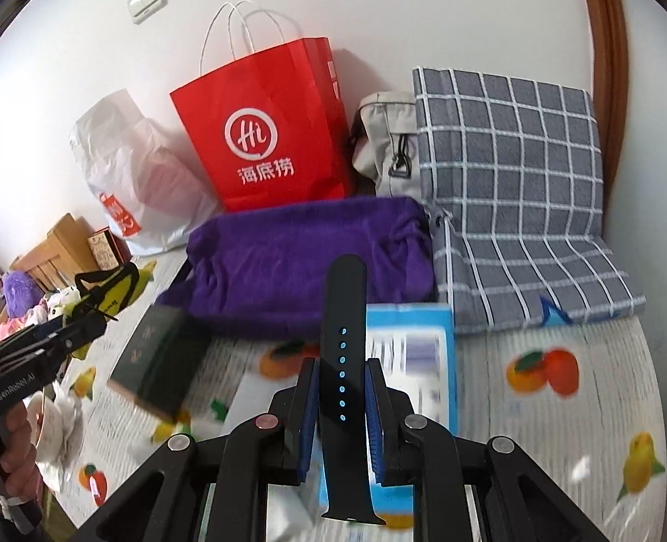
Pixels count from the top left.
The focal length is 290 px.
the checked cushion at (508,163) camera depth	11 in.
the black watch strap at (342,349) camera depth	4 in.
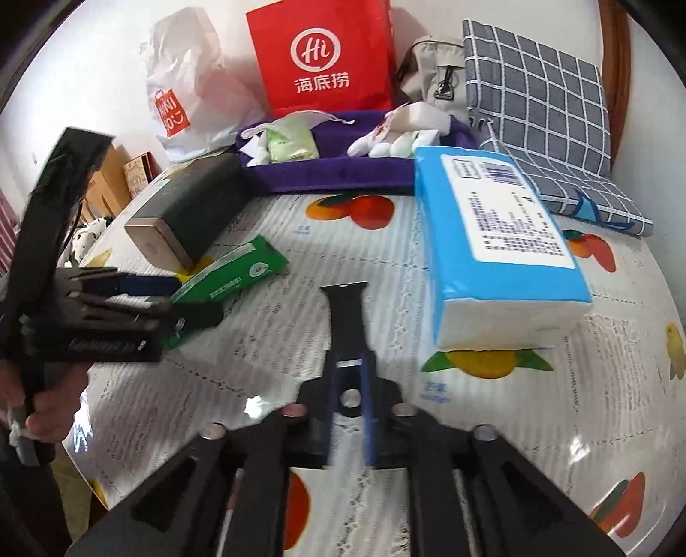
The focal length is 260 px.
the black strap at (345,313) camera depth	7 in.
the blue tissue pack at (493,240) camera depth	5 in.
